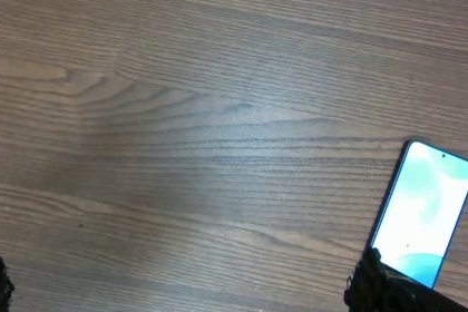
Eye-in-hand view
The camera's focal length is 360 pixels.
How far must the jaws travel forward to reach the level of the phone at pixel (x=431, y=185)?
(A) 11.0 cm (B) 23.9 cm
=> B
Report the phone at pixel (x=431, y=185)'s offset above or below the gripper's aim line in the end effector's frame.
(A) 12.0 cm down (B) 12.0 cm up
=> A
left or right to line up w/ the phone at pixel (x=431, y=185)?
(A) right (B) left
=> A
